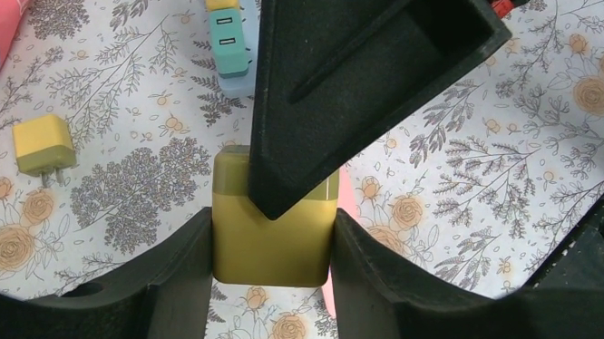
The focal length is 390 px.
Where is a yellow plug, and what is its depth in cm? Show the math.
Pixel: (44, 150)
Edges: (35, 118), (50, 173)
Size in the image = √((50 − 35)² + (173 − 118)²) = 57 px
Actual size ≈ 5.0 cm
Distance from the camera = focal length × actual size ÷ size in the image = 390 × 5.0 ÷ 57 = 34.2 cm
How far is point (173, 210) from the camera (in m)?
0.35
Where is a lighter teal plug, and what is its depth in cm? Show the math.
Pixel: (228, 47)
Edges: (222, 9), (234, 76)
Size in the image = √((234 − 222)² + (76 − 9)²) = 68 px
Actual size ≈ 5.4 cm
Distance from the camera = focal length × actual size ÷ size in the image = 390 × 5.4 ÷ 68 = 31.0 cm
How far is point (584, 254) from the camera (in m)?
0.34
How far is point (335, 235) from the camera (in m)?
0.13
